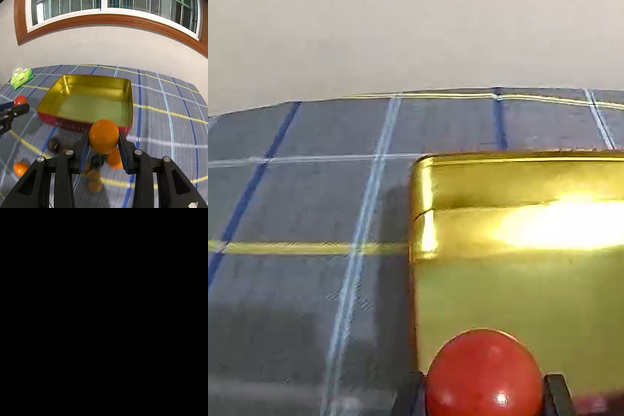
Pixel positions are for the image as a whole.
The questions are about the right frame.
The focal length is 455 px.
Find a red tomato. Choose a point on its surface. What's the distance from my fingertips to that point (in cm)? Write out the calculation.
Where the fingertips would meet: pixel (480, 386), depth ≈ 13.1 cm
Red tomato: pixel (483, 386), depth ≈ 10.3 cm
Forward = object depth - fingertip depth = 10.3 - 13.1 = -2.8 cm
Right of the fingertips ≈ 0.1 cm
Down from the fingertips ≈ -0.7 cm
Straight-line distance = √(forward² + right² + down²) = √((-2.8)² + 0.1² + (-0.7)²) = 2.9 cm
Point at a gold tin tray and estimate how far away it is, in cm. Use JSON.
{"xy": [598, 301], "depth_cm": 27.4}
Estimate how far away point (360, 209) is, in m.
0.33
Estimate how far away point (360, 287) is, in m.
0.28
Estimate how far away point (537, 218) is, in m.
0.32
